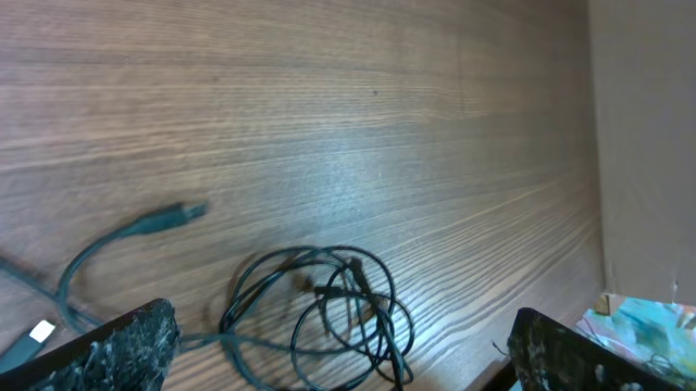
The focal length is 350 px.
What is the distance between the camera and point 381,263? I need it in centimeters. about 33.5 cm
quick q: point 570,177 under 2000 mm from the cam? yes
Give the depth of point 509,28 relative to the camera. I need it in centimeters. about 49.0 cm
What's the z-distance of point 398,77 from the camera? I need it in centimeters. about 35.1 cm
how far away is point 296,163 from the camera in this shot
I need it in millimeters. about 279 mm
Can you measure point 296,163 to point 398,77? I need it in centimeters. about 14.8 cm
